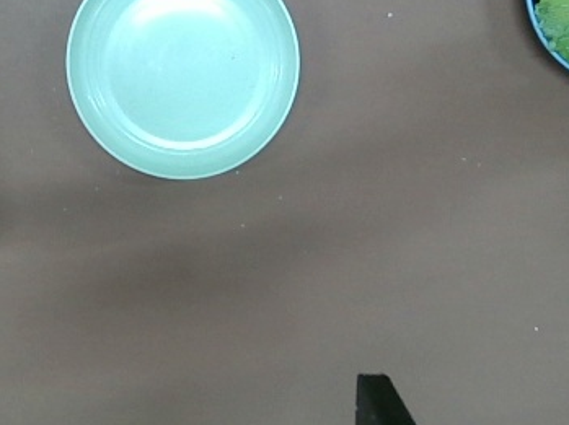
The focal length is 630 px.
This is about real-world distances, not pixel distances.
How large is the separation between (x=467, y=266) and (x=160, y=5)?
38.4cm

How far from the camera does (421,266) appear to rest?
63.8 cm

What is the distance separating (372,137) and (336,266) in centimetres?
12.8

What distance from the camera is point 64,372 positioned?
1.991 ft

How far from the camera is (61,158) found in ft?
1.797

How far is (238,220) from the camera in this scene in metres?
0.593

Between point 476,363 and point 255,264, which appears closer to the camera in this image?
point 255,264

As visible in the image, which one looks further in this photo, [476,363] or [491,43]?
[476,363]

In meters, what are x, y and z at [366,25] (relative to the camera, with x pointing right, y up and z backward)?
(0.072, 0.168, -0.561)

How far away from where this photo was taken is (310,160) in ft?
1.931

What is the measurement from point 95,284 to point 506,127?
1.353 ft

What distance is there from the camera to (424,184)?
0.615 m

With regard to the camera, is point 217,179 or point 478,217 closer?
point 217,179

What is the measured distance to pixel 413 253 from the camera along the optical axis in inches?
24.92

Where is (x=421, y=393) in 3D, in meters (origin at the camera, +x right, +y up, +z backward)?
(0.136, -0.181, -0.679)

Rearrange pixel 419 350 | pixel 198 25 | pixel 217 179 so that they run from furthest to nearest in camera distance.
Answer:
1. pixel 419 350
2. pixel 217 179
3. pixel 198 25

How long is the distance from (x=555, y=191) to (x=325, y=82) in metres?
0.252

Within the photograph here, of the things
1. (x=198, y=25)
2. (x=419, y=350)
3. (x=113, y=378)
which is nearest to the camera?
(x=198, y=25)

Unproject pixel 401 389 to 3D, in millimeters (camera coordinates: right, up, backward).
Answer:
(116, -177, -674)

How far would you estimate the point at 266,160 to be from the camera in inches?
22.89

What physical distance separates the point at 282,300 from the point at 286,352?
0.055 meters

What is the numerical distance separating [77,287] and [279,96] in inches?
10.18

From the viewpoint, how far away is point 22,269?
1.871 ft
